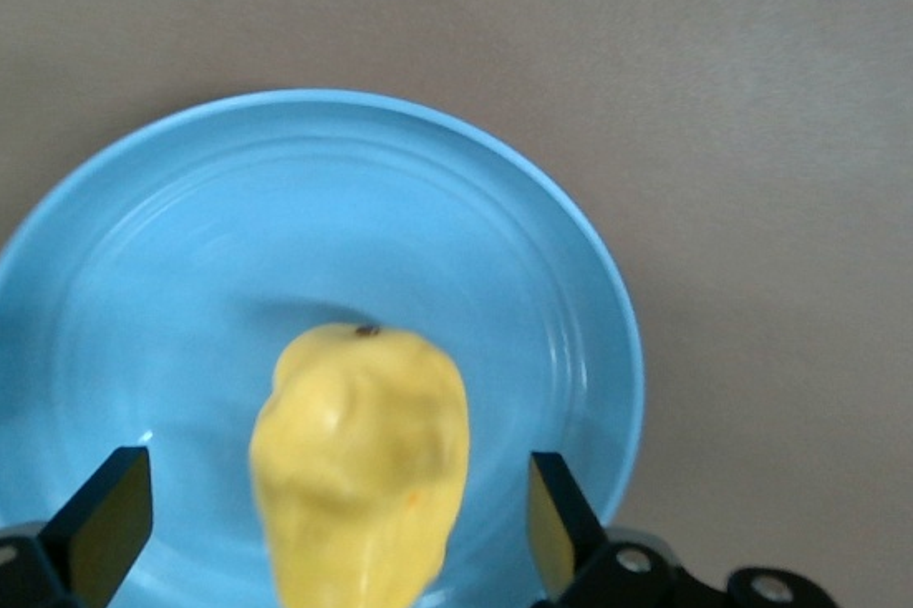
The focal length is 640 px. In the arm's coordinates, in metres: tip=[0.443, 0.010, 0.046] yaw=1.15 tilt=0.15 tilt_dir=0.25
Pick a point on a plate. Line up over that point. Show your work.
Plate: at (252, 221)
Where the gripper would land: (344, 466)
Offset right in the picture ≈ -0.023 m
Offset up in the picture ≈ 0.056 m
Picture right, in the arm's axes = (cos(yaw), sin(yaw)) = (cos(1.15), sin(1.15)) = (0.408, 0.913)
Picture up, in the arm's axes = (-sin(yaw), cos(yaw)) = (-0.913, 0.408)
Move = offset right × picture right + offset up × picture up = -0.023 × (0.408, 0.913) + 0.056 × (-0.913, 0.408) = (-0.061, 0.002) m
New position = tip + move = (0.443, 0.010) + (-0.061, 0.002) = (0.382, 0.012) m
Length of the move = √((-0.061)² + 0.002²) = 0.061 m
Lined up before the move (within 0.02 m)? 0.061 ≥ 0.02, so no
